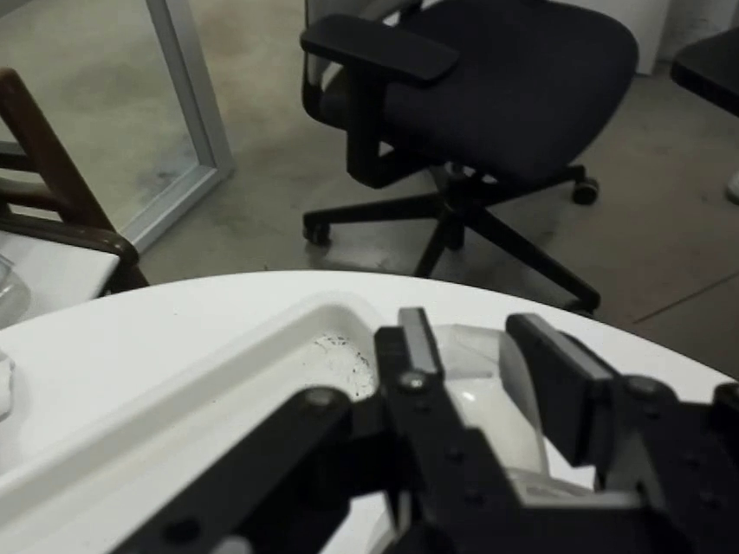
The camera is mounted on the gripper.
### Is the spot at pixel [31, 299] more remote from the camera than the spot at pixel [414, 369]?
Yes.

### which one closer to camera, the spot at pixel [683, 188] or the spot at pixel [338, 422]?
spot at pixel [338, 422]

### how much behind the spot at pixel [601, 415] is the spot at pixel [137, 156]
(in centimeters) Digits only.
183.7

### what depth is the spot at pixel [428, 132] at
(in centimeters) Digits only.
107.0

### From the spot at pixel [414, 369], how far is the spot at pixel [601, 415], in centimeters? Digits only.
3.8

